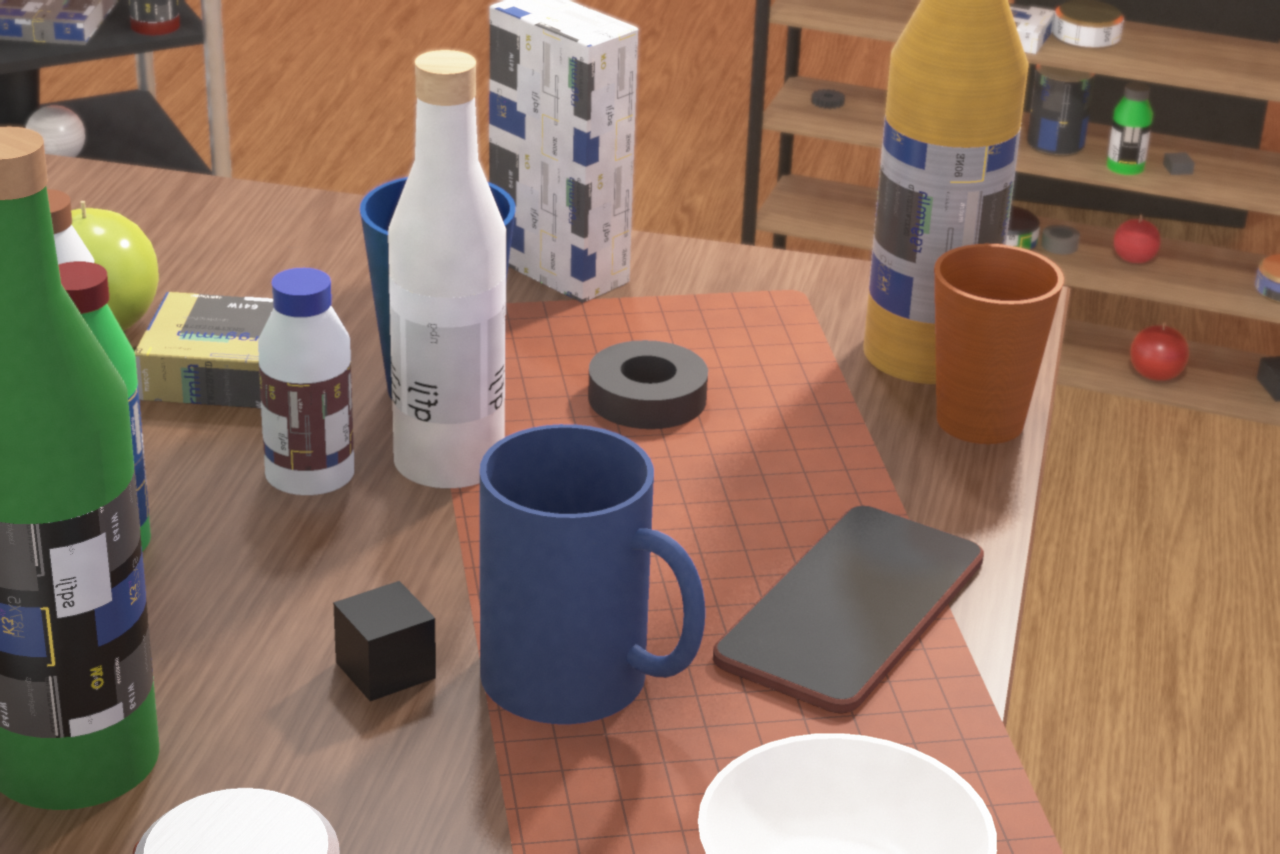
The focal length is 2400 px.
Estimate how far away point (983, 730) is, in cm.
111.5
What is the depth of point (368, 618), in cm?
111.5
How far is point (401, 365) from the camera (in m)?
1.250
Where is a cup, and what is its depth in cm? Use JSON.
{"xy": [991, 337], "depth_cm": 129.0}
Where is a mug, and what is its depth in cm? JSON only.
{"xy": [573, 575], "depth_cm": 106.5}
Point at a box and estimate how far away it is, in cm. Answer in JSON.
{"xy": [203, 350], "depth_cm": 133.3}
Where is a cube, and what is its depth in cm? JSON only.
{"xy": [385, 640], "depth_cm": 110.6}
